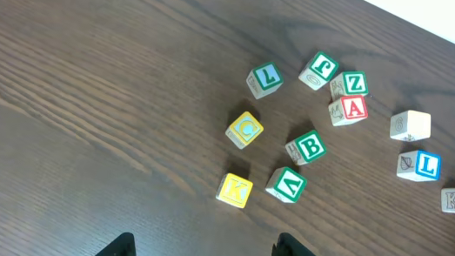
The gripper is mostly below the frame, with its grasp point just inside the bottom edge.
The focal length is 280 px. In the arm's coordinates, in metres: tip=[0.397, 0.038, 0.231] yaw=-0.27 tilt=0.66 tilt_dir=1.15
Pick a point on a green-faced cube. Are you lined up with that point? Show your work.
Green-faced cube: at (265, 80)
Spot straight below the gripper: (179, 217)
Error right in the picture: about 0.096 m
Error up in the picture: about 0.158 m
Picture right, in the arm's axes = (cos(yaw), sin(yaw)) = (cos(-0.27), sin(-0.27)) = (0.964, -0.267)
Picture up, in the arm's axes = (-sin(yaw), cos(yaw)) = (0.267, 0.964)
Move = error right * picture right + error up * picture up = 0.096 * (0.964, -0.267) + 0.158 * (0.267, 0.964) = (0.135, 0.127) m
Target = tip + move = (0.397, 0.038) + (0.135, 0.127) = (0.532, 0.165) m
Length of the move = sqrt(0.135^2 + 0.127^2) = 0.185 m
Lined up (within 0.02 m)? 0.185 >= 0.02, so no
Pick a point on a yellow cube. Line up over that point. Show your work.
Yellow cube: at (234, 189)
Spot straight below the gripper: (179, 217)
Error right in the picture: about 0.058 m
Error up in the picture: about 0.032 m
Picture right, in the arm's axes = (cos(yaw), sin(yaw)) = (cos(-0.27), sin(-0.27)) = (0.964, -0.267)
Picture up, in the arm's axes = (-sin(yaw), cos(yaw)) = (0.267, 0.964)
Move = error right * picture right + error up * picture up = 0.058 * (0.964, -0.267) + 0.032 * (0.267, 0.964) = (0.064, 0.015) m
Target = tip + move = (0.397, 0.038) + (0.064, 0.015) = (0.461, 0.053) m
Length of the move = sqrt(0.064^2 + 0.015^2) = 0.066 m
Lined up already (within 0.02 m)? 0.066 >= 0.02, so no
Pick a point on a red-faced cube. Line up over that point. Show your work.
Red-faced cube: at (346, 109)
Spot straight below the gripper: (179, 217)
Error right in the picture: about 0.195 m
Error up in the picture: about 0.128 m
Picture right, in the arm's axes = (cos(yaw), sin(yaw)) = (cos(-0.27), sin(-0.27)) = (0.964, -0.267)
Picture up, in the arm's axes = (-sin(yaw), cos(yaw)) = (0.267, 0.964)
Move = error right * picture right + error up * picture up = 0.195 * (0.964, -0.267) + 0.128 * (0.267, 0.964) = (0.222, 0.071) m
Target = tip + move = (0.397, 0.038) + (0.222, 0.071) = (0.619, 0.109) m
Length of the move = sqrt(0.222^2 + 0.071^2) = 0.233 m
Lined up already (within 0.02 m)? 0.233 >= 0.02, so no
